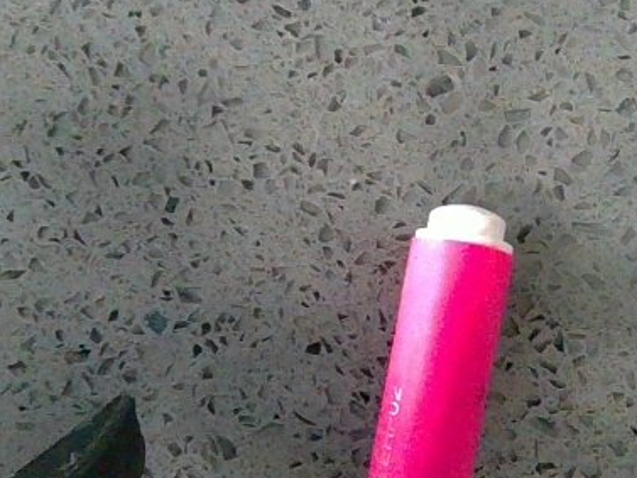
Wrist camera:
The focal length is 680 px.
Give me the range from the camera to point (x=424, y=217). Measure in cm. 11.2 centimetres
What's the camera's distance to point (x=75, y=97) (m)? 0.124 metres
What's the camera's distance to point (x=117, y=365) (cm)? 11.7 centimetres
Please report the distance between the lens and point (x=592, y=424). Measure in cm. 10.5 centimetres
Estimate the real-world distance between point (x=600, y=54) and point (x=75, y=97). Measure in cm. 9.2 centimetres
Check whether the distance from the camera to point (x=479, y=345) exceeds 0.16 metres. no
